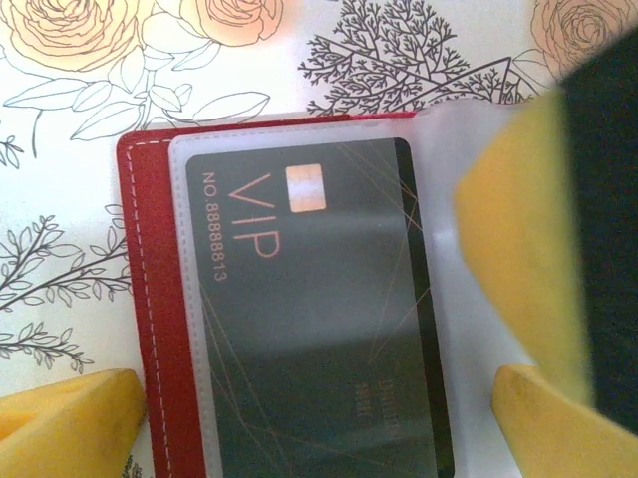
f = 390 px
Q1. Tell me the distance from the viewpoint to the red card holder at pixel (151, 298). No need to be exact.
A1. The depth is 9 centimeters.

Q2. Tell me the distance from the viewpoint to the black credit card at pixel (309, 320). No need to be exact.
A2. The depth is 9 centimeters.

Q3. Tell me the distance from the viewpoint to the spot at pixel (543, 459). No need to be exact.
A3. The depth is 8 centimeters.

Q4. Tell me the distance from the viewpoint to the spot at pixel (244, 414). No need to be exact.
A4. The depth is 9 centimeters.

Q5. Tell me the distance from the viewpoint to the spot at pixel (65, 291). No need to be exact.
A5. The depth is 9 centimeters.

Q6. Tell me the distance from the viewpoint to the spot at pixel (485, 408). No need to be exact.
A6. The depth is 10 centimeters.

